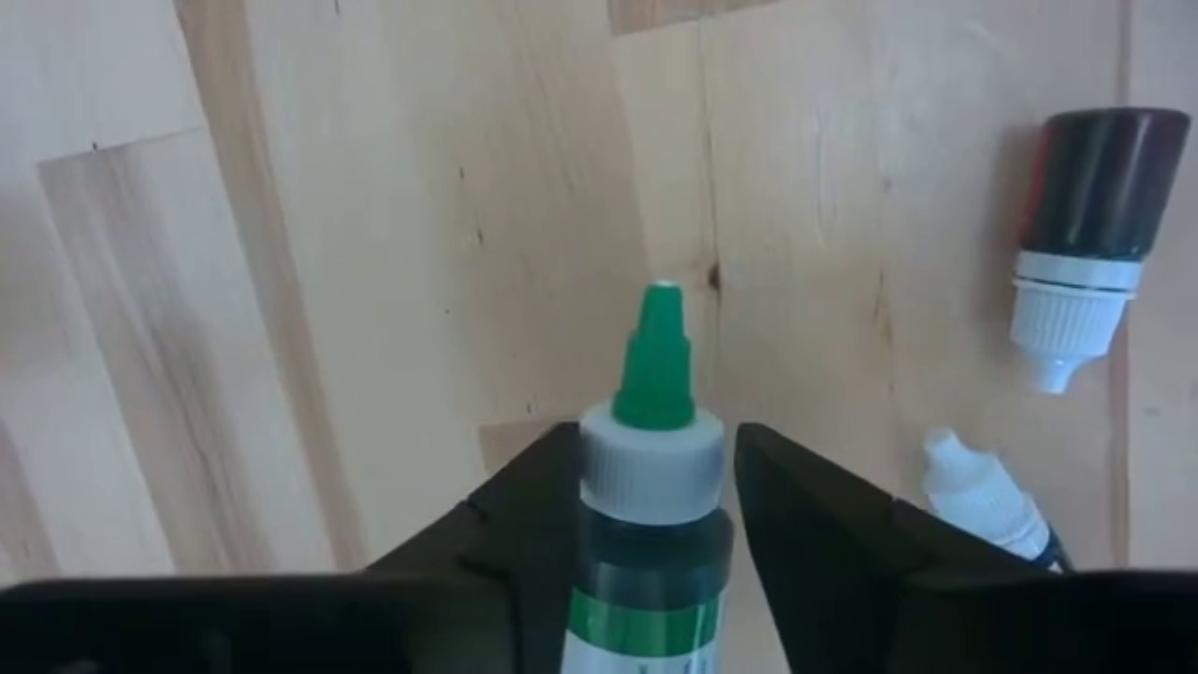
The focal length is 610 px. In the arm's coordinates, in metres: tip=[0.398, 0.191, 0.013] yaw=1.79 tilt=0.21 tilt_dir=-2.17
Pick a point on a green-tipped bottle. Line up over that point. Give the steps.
Green-tipped bottle: at (656, 532)
Going straight down, the gripper lands at: (660, 444)
Gap right in the image ≈ 0.001 m
Gap up in the image ≈ -0.010 m
Image right, in the arm's axes = (cos(yaw), sin(yaw)) = (cos(1.79), sin(1.79)) = (-0.217, 0.976)
Image up, in the arm's axes = (-sin(yaw), cos(yaw)) = (-0.976, -0.217)
Move = gap right × image right + gap up × image up = 0.001 × (-0.217, 0.976) + (-0.010) × (-0.976, -0.217) = (0.010, 0.003) m
Target = tip + move = (0.398, 0.191) + (0.010, 0.003) = (0.408, 0.194) m
Length of the move = √(0.010² + 0.003²) = 0.010 m
Lined up to begin with (within 0.02 m)? 0.010 < 0.02, so yes
